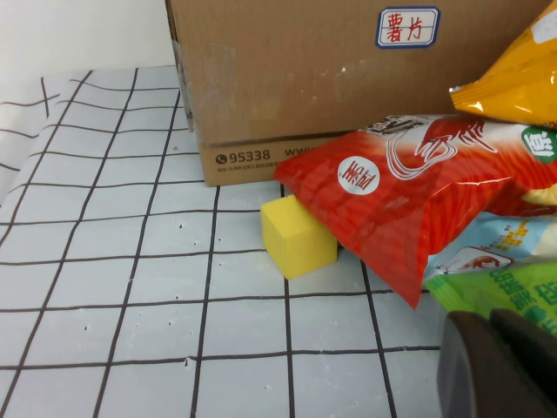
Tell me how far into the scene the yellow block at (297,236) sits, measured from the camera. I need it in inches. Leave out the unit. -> 11.3
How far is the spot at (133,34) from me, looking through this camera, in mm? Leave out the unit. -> 533
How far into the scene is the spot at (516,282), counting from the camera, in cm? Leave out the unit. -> 23.1
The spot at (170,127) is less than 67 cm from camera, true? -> yes
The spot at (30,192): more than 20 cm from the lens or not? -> yes
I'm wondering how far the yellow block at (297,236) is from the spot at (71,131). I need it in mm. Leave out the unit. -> 267
